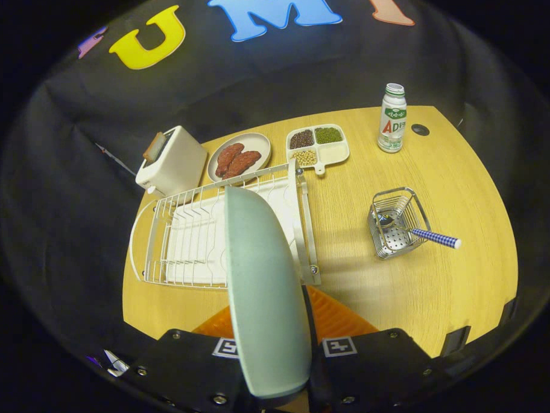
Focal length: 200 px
the spot at <218, 288> vs the spot at <286, 86> farther: The spot at <286, 86>
camera distance difference the spot at <338, 70> vs the spot at <330, 262>: 14.8cm
the spot at <376, 113> depth estimate: 49.3cm
the spot at <168, 288>-the spot at <329, 232> closer to camera: The spot at <329, 232>
Euclidean the spot at <286, 86>–the spot at <338, 70>: 19.2cm
